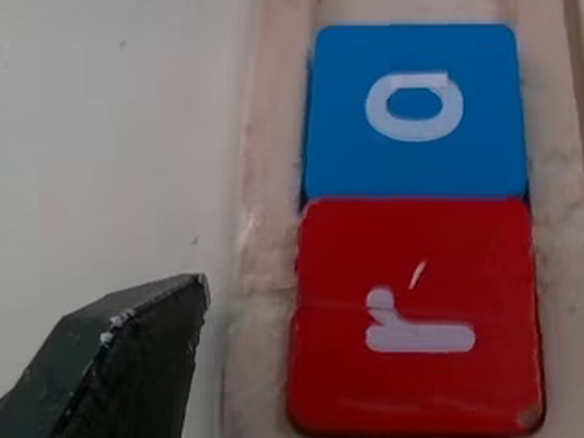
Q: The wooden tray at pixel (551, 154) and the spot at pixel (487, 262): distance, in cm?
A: 2.3 centimetres
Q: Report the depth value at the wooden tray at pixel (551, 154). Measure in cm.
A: 10.6 centimetres
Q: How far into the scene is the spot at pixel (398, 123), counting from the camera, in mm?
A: 107 millimetres
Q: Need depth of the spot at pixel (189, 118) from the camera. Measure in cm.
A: 12.3 centimetres
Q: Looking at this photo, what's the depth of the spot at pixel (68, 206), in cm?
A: 11.9 centimetres
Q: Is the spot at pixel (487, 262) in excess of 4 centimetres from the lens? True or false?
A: True
